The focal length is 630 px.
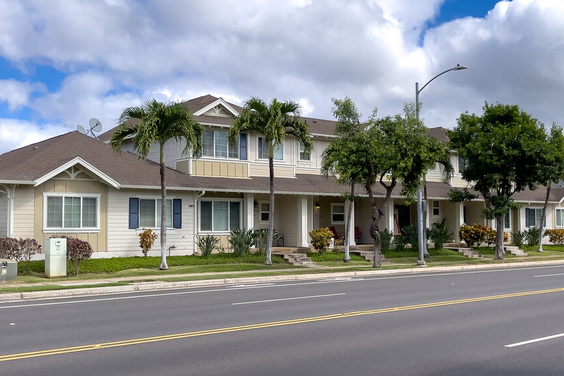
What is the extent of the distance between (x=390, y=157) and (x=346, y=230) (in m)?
5.17

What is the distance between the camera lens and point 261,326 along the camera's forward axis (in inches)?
446

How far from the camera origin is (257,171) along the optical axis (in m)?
31.9

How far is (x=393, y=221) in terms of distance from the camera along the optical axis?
37.2 m

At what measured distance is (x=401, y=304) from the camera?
14624mm

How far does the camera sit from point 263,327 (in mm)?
11248

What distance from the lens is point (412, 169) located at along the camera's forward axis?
26.9 m

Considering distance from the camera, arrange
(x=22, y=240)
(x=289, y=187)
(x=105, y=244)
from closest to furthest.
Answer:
(x=22, y=240)
(x=105, y=244)
(x=289, y=187)

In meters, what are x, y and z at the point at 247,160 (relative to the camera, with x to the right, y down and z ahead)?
(-1.73, -1.36, 31.24)

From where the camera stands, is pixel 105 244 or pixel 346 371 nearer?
pixel 346 371

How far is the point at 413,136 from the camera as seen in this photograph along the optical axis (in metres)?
26.6

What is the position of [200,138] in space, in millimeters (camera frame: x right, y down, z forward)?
(-3213, -1941, 24517)

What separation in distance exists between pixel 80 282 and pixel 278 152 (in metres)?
15.1

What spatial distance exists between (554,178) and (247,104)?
1794 cm

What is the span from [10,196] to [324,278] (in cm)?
1225

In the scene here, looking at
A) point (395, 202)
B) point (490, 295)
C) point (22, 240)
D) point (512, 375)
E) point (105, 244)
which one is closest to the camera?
point (512, 375)

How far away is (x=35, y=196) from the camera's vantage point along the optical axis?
24.3m

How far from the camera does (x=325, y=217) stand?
36881 millimetres

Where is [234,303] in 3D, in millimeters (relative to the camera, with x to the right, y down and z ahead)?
(-1141, 2756, 14937)

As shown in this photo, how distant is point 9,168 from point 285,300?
15.6m

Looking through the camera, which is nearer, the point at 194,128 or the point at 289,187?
the point at 194,128

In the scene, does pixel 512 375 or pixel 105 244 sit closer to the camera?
pixel 512 375

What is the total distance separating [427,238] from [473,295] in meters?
20.5
